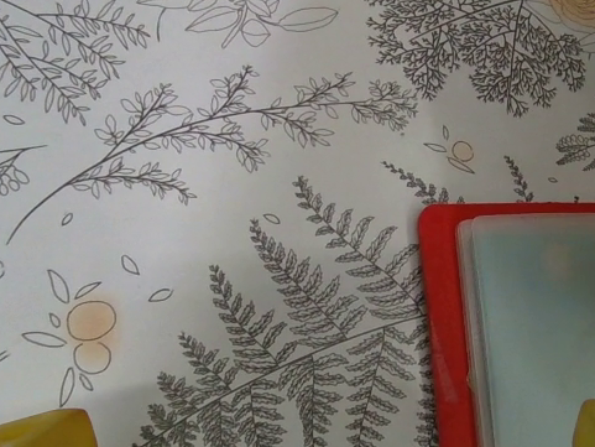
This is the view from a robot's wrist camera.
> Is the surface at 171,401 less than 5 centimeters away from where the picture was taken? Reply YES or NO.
NO
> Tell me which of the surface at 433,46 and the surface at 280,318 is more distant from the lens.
the surface at 433,46
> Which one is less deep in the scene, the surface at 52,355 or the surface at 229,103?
the surface at 52,355
